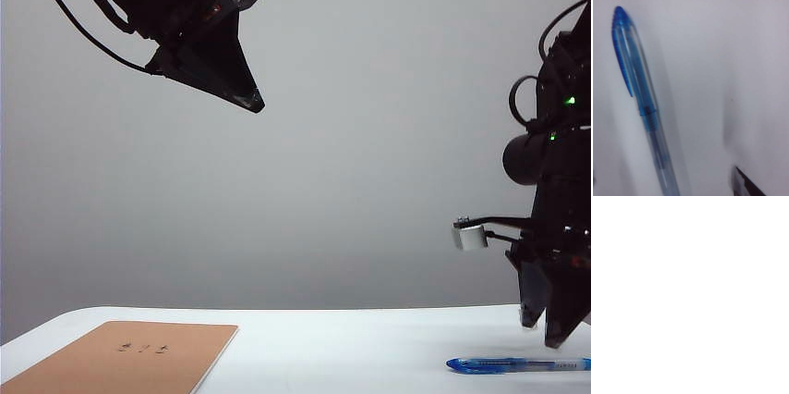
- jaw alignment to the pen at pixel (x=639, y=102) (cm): 2 left, then 1 up
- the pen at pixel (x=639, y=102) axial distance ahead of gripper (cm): 5
